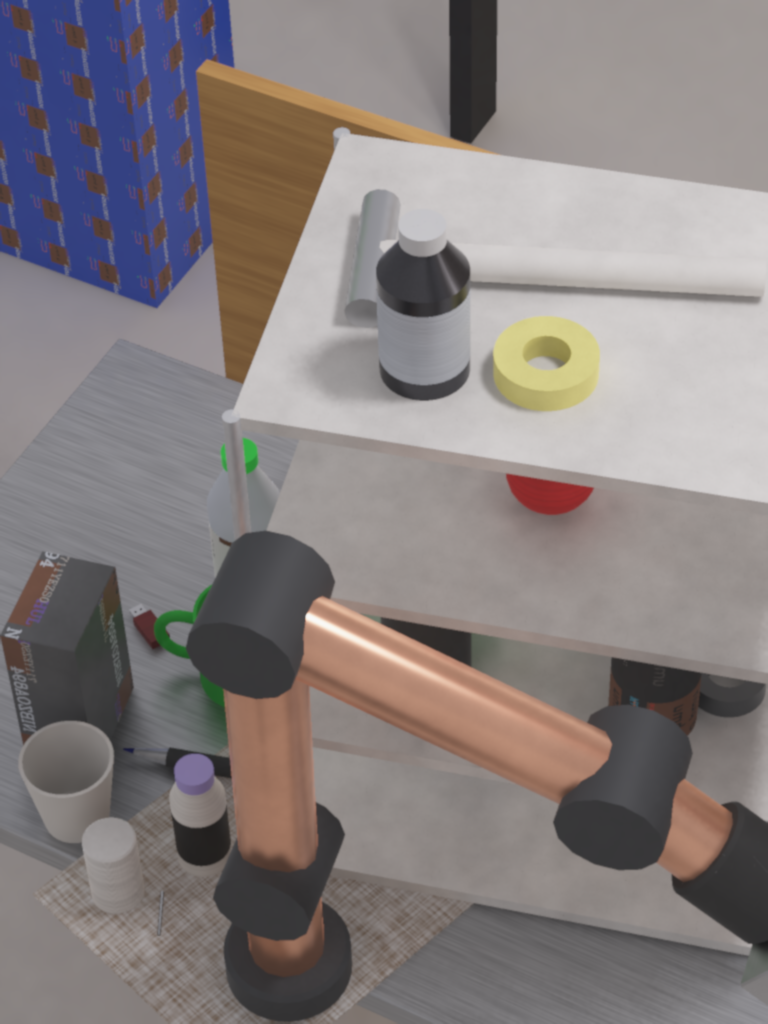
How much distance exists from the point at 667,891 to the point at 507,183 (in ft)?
1.903

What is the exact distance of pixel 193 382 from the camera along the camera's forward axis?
245.0cm

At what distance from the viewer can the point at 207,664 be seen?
168.7 cm

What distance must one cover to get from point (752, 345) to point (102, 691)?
26.18 inches

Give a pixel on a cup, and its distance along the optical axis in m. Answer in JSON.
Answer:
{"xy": [68, 776], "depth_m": 2.124}

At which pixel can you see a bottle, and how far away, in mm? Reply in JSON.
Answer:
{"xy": [423, 310], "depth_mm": 1646}

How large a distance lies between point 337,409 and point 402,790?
1.664ft

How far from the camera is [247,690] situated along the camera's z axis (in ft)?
5.558

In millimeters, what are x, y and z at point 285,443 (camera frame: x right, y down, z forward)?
(-90, -63, 2395)

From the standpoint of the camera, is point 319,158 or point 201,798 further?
point 319,158

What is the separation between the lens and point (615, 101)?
12.862 ft

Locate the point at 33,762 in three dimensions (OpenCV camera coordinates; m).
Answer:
(-0.280, 0.200, 2.088)

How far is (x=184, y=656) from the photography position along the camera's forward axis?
2.204 meters

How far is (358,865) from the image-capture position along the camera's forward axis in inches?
81.42

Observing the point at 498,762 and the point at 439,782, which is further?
the point at 439,782

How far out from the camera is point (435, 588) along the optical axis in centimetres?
181.9

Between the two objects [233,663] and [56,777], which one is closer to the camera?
[233,663]

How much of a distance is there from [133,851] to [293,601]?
1.383 ft

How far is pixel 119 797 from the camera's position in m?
2.134
